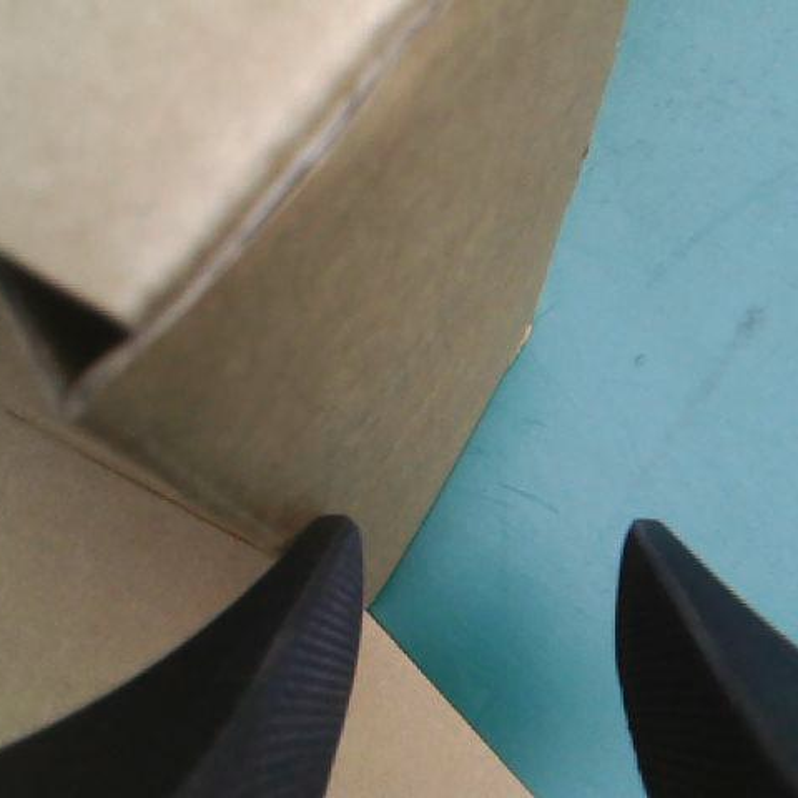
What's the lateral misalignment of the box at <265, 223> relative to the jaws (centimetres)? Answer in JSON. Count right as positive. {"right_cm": -1.9}
